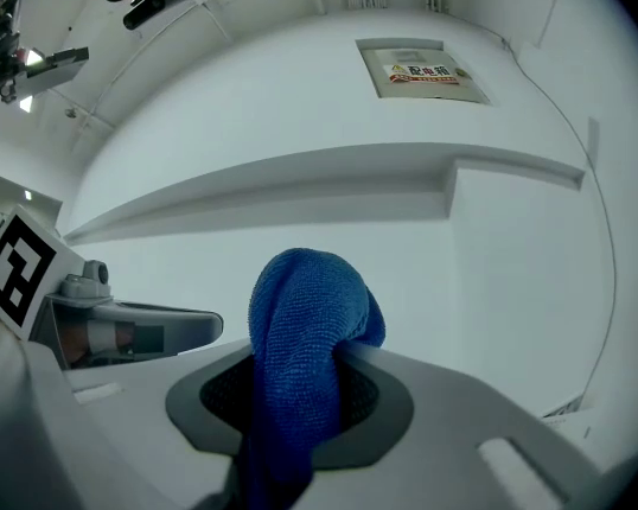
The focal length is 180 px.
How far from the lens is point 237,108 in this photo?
1.946 feet

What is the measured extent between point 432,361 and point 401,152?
0.627 metres

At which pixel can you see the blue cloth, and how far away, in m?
(307, 295), 0.088 m

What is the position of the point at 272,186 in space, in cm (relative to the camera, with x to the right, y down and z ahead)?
(-18.2, -27.1, 66.5)

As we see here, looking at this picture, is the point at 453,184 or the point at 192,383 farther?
the point at 453,184

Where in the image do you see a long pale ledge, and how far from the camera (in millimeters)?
(311,189), 638 millimeters

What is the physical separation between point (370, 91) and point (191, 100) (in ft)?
3.622

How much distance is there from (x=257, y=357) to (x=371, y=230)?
547 millimetres

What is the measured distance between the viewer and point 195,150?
0.600m

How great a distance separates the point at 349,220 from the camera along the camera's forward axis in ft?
1.942

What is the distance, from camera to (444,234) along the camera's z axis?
0.525 m

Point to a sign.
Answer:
[423,70]

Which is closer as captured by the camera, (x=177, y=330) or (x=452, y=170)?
(x=177, y=330)

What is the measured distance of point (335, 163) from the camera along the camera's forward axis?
526 millimetres

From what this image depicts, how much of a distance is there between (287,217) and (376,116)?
44.3 cm

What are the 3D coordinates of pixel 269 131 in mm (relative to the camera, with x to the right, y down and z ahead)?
(-159, -423, 519)

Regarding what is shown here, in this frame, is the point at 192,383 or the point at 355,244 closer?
the point at 192,383

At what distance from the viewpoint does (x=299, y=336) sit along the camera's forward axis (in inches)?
3.22

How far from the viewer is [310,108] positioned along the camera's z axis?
504 millimetres

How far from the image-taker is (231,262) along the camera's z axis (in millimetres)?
654
